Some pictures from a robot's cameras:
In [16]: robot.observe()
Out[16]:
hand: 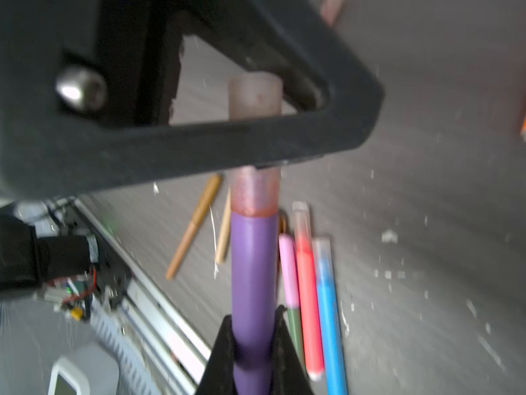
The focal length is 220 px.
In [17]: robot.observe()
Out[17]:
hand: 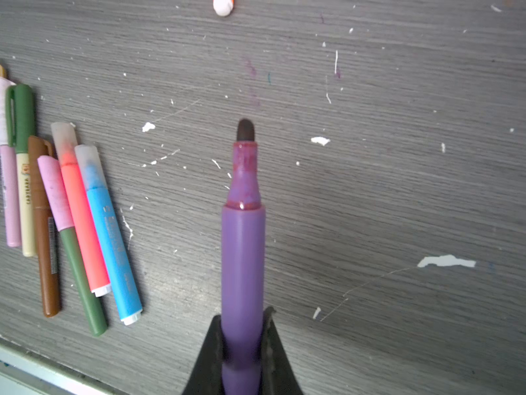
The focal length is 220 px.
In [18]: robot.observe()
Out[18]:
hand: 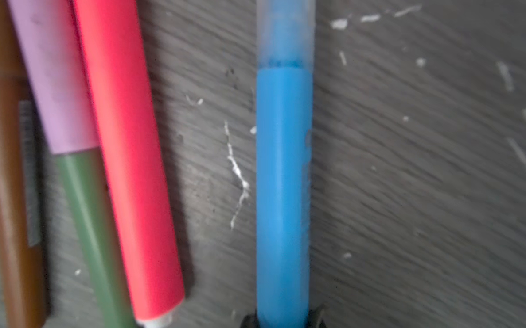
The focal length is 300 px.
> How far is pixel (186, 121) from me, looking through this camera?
95 mm
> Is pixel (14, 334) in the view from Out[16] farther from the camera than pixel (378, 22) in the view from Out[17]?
yep
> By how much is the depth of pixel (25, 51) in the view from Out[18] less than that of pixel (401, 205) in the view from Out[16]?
99 mm
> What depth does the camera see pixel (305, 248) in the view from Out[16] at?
198 mm
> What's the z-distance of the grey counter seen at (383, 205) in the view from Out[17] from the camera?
162 mm
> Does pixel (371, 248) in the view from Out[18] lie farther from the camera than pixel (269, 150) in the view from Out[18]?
yep
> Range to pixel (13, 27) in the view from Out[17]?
185 mm
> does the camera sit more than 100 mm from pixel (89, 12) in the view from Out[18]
nope
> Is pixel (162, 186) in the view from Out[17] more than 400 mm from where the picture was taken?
nope
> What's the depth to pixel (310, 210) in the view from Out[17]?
164 mm
